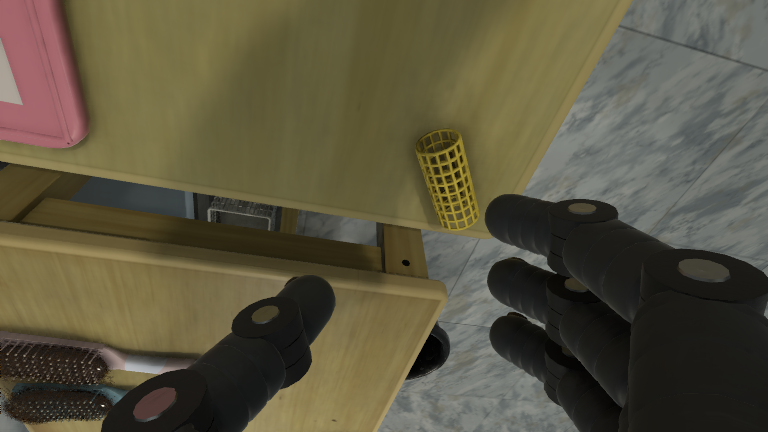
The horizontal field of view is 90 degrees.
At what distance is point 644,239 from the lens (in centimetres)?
8.0

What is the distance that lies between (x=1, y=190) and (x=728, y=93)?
1.509 m

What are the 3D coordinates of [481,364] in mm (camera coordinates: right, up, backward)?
(476, -725, -1869)

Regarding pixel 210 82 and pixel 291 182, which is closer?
pixel 210 82

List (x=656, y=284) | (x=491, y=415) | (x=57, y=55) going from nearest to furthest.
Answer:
(x=656, y=284) < (x=57, y=55) < (x=491, y=415)

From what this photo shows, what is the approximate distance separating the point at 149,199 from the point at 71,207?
451 millimetres

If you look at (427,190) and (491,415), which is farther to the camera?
(491,415)

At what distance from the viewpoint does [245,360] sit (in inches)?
3.81

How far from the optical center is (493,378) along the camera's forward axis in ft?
6.431

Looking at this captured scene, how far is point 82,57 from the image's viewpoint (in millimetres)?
200

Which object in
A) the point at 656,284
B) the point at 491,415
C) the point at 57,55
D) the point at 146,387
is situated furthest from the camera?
the point at 491,415

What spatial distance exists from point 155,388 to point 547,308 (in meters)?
0.103

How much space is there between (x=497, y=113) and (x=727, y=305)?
0.190 metres

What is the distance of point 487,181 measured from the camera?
0.862 feet

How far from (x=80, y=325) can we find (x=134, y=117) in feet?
0.846

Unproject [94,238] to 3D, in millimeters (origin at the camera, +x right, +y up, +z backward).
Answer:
(-237, -18, -313)

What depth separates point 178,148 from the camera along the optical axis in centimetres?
23.5

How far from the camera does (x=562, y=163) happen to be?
46.02 inches

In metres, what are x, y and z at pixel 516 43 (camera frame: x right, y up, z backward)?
(0.072, 0.093, -0.207)

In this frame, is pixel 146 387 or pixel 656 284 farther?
pixel 146 387

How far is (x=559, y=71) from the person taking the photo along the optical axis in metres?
0.218

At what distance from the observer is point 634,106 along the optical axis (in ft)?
3.492

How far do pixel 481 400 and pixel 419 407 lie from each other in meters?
0.343
